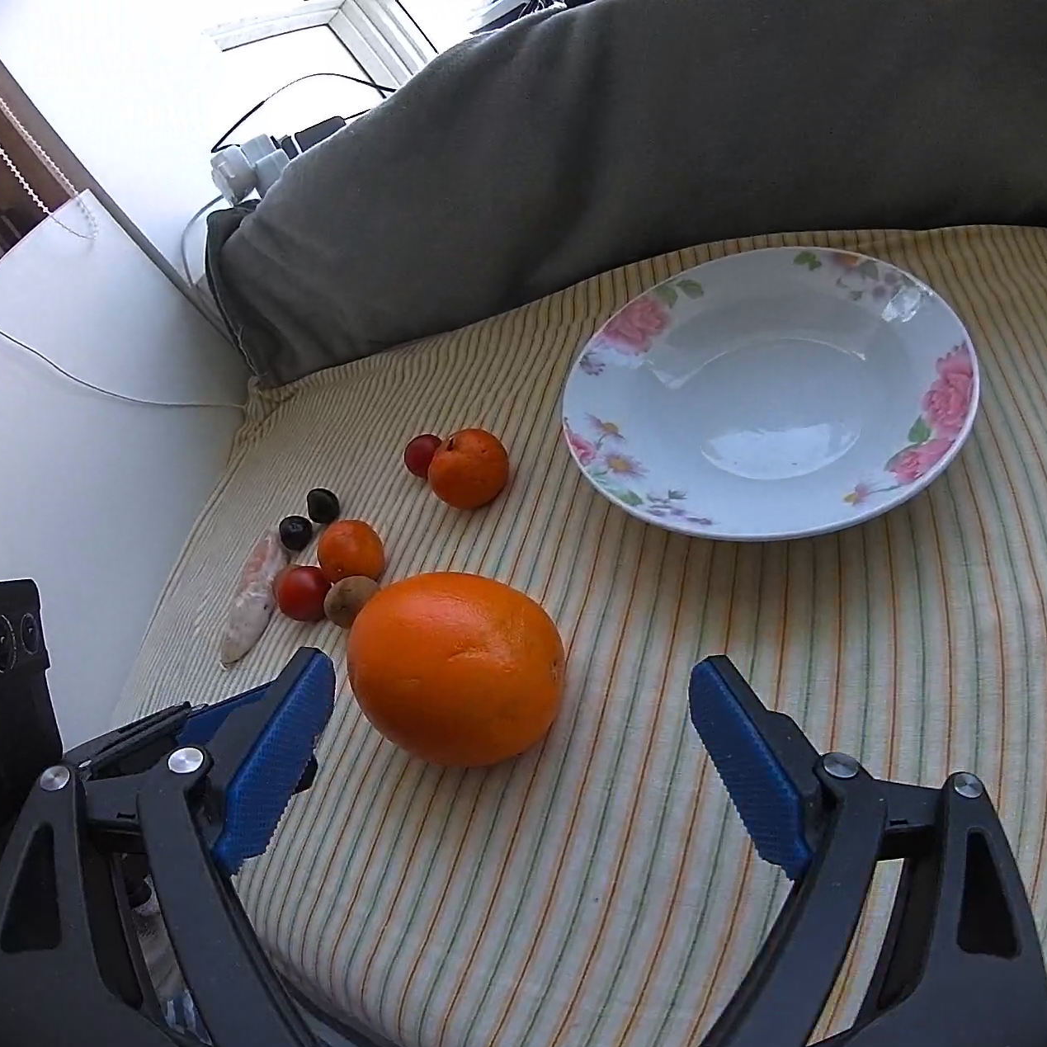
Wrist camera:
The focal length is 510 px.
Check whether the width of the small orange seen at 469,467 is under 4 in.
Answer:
Yep.
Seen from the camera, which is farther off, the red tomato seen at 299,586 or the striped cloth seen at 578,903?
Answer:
red tomato
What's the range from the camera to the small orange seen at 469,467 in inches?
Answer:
9.4
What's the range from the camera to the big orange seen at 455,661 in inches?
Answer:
5.3
